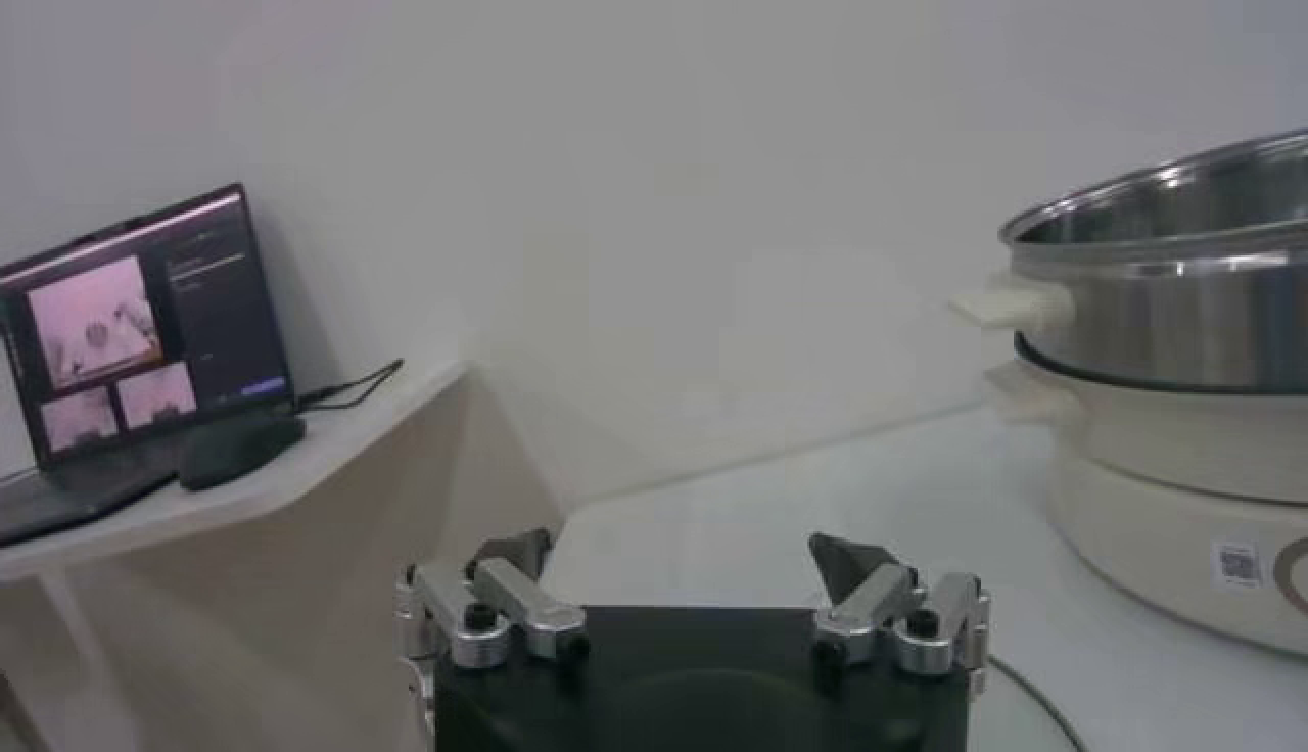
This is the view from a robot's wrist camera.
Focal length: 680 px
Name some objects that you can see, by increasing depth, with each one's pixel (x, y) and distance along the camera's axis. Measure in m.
stainless steel steamer pot: [1190, 272]; 0.291 m
white electric cooker: [1157, 317]; 0.308 m
black computer mouse: [223, 450]; 0.505 m
black laptop: [129, 336]; 0.776 m

